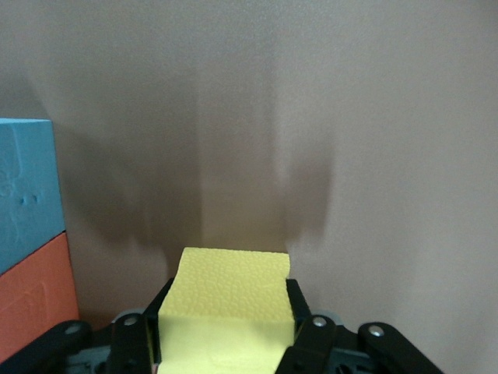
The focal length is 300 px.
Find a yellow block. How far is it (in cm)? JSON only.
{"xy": [227, 321], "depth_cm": 11.7}
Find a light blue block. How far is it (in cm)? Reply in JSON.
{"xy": [32, 217], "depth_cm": 14.2}
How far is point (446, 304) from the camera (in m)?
0.187
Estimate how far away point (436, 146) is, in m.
0.160
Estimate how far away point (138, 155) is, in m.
0.158
